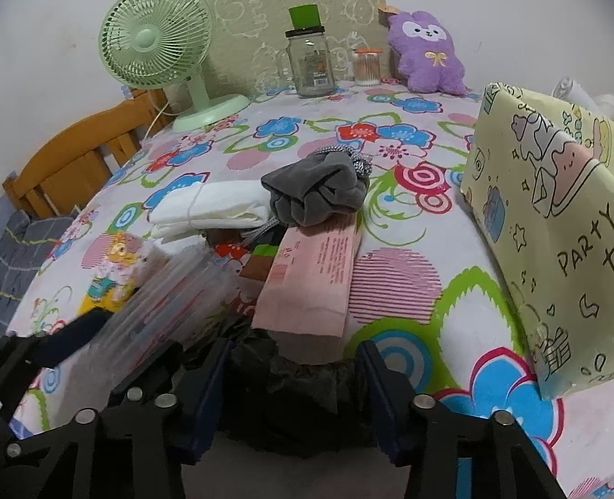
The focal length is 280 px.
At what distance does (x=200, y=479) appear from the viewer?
3.70 inches

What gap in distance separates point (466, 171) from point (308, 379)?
0.582 feet

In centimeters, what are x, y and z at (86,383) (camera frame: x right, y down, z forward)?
(-15.6, 9.1, 13.7)

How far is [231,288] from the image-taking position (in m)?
0.172

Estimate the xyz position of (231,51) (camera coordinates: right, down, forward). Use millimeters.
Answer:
(-170, -471, 530)

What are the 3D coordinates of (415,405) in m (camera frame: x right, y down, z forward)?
(0.032, 0.044, 0.068)

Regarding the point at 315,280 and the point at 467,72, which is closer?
the point at 315,280

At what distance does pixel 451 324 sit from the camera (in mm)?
134

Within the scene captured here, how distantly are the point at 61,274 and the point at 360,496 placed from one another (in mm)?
359

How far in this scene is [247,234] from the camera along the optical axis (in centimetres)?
18.9

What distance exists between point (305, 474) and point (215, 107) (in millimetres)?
587

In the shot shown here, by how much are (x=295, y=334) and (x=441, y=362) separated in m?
0.075

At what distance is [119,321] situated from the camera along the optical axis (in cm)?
13.9

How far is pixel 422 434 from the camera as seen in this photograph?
0.195 feet

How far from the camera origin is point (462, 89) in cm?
42.7

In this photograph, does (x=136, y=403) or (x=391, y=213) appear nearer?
(x=136, y=403)

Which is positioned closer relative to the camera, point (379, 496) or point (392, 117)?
point (379, 496)

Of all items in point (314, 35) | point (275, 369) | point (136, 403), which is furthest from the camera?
point (314, 35)

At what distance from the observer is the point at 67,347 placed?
0.106m

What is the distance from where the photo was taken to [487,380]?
0.352ft

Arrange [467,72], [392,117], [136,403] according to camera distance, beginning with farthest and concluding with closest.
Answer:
[467,72], [392,117], [136,403]

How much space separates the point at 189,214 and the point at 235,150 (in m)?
0.201

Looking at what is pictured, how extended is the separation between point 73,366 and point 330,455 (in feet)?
0.646
